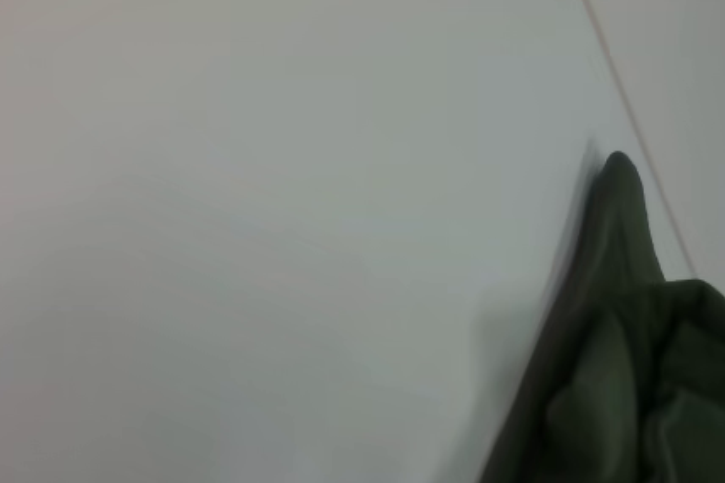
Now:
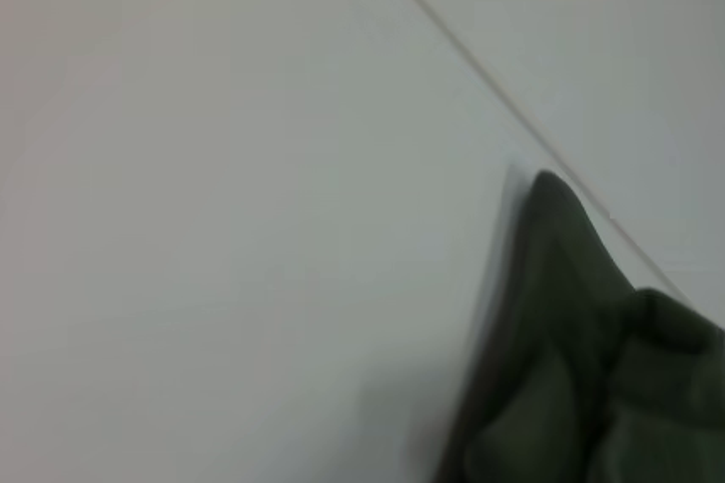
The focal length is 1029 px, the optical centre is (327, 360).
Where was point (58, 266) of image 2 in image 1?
[302, 29]
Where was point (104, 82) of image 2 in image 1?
out of view
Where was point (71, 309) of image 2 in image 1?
[306, 69]
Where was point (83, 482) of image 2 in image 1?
[297, 215]
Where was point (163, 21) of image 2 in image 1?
out of view
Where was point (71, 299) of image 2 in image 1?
[307, 61]
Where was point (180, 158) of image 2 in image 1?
out of view
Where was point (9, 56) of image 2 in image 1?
out of view
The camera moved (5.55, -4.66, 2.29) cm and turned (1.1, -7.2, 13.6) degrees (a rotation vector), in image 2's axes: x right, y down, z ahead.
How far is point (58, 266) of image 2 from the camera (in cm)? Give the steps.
In image 1: (302, 29)
Lens distortion: small
With the camera's turn undone = (302, 29) rotated by (-1.1, 7.2, -13.6) degrees = (356, 50)
Disparity in x = 356 − 58 = 298 px
Pixels from centre = 356 − 327 = 29 px
Depth = (focal length × move right − pixels from centre × move ahead) ÷ disparity = (1029 × 5.55 − 29 × 2.29) ÷ 298 = (5710.95 − 66.41) ÷ 298 = 5644.54 ÷ 298 = 18.9 cm
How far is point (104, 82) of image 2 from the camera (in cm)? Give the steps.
In image 1: out of view, so can't triangulate
Depth by eye ≈ 21.4 cm
